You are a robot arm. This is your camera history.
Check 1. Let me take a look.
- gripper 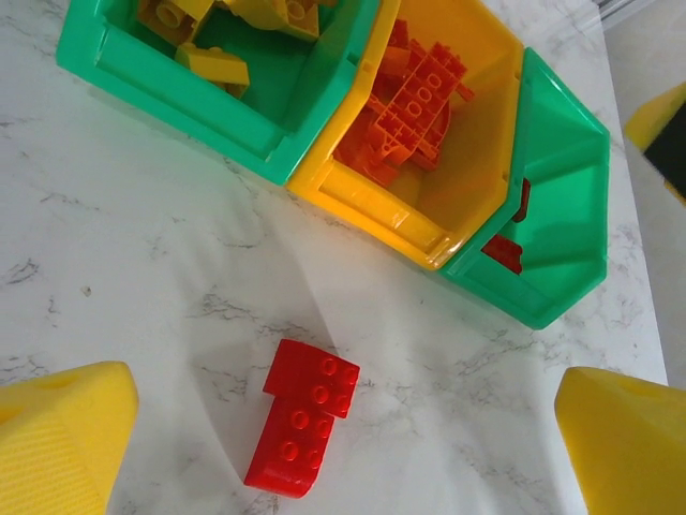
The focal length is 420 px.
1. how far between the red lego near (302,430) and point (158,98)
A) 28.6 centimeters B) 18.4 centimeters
B
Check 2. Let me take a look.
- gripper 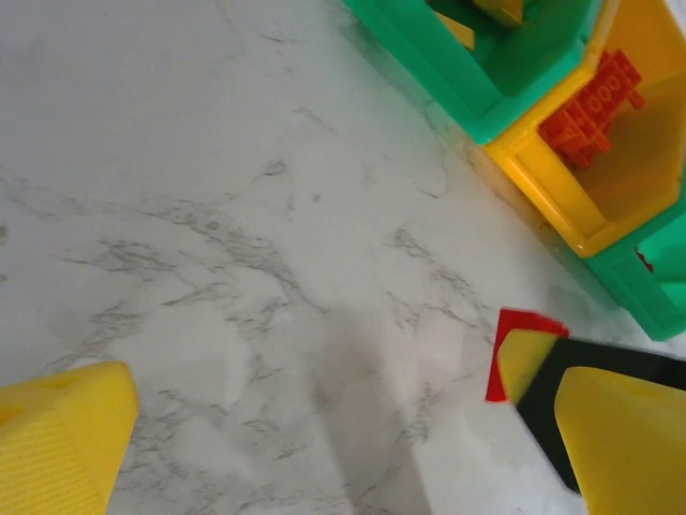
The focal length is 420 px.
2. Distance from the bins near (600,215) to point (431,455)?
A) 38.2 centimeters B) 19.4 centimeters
B
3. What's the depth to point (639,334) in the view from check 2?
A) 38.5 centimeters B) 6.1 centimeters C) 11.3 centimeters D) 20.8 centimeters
A
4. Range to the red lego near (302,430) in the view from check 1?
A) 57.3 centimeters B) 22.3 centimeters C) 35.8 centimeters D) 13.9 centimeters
B
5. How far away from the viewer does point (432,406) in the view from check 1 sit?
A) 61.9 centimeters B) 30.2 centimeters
B
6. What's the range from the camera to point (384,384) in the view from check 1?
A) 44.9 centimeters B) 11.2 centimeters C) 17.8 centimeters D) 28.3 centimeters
D
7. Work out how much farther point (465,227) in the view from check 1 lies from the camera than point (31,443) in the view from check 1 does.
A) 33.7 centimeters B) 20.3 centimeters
B
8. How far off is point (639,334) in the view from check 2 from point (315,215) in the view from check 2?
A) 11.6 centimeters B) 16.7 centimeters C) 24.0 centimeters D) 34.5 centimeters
D
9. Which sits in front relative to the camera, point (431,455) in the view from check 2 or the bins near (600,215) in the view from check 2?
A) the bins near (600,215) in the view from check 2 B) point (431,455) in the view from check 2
B
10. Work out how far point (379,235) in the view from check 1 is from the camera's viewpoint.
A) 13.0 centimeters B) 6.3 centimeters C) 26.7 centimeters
C
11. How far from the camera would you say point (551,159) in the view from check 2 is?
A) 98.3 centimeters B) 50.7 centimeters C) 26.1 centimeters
C
